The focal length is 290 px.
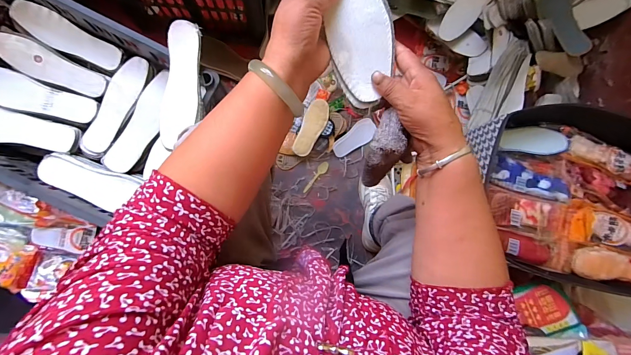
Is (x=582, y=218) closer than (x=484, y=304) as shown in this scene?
No

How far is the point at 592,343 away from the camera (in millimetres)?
497

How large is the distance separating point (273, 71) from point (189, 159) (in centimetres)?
11.9

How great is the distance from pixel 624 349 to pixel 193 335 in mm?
732

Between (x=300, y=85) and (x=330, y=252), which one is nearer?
(x=300, y=85)

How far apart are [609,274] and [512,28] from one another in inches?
26.27

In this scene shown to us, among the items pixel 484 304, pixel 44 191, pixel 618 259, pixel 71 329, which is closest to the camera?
pixel 71 329

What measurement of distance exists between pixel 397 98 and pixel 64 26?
72.3cm

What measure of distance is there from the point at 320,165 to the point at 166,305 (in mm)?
658

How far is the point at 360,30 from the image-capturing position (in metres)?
0.325

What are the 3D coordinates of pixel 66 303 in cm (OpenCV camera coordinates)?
(-16.3, 8.3, 19.1)

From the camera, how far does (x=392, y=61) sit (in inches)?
13.20

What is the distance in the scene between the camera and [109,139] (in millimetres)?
621

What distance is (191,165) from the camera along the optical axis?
0.907 feet

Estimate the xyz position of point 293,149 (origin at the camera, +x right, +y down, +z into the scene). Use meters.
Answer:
(-0.063, -0.078, 0.813)

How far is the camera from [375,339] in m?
0.264

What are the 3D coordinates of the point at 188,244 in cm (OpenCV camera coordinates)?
(-11.7, 6.1, 26.8)

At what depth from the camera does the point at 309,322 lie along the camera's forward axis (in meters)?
0.262

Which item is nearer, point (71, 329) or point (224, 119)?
point (71, 329)

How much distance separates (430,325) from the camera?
32.6 cm

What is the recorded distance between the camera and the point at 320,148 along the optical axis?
828 millimetres

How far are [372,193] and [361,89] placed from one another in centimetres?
49.7

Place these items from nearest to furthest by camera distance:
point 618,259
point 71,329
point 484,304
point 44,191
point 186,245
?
1. point 71,329
2. point 186,245
3. point 484,304
4. point 44,191
5. point 618,259
